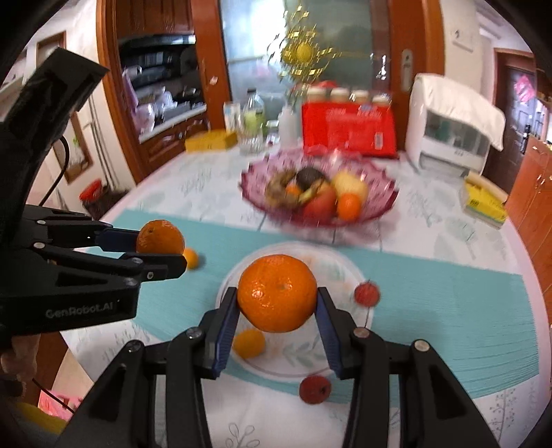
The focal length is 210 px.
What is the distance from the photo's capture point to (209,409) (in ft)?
0.534

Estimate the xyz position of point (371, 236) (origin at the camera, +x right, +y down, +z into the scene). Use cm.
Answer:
(15.9, 0.0, 33.0)

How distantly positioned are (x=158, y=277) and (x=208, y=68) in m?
0.872

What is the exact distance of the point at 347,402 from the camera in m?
0.161

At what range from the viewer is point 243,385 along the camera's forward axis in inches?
7.32

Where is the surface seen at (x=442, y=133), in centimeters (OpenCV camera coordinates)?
(43.5, -27.3, 37.5)

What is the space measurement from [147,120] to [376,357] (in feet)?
5.668

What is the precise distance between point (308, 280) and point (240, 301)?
3.9 centimetres

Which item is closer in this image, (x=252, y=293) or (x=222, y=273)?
(x=252, y=293)

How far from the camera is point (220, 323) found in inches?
3.38

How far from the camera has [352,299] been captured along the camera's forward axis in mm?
254

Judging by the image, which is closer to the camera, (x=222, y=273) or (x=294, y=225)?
(x=222, y=273)

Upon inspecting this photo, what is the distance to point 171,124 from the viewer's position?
1.350 meters

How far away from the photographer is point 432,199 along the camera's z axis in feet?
1.297

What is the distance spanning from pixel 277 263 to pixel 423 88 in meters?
0.556

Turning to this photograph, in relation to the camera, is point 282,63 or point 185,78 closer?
point 282,63

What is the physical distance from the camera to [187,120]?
1.502 metres

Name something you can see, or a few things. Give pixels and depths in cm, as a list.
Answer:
- small yellow-orange fruit (249, 343): 20.0 cm
- plate (293, 358): 20.6 cm
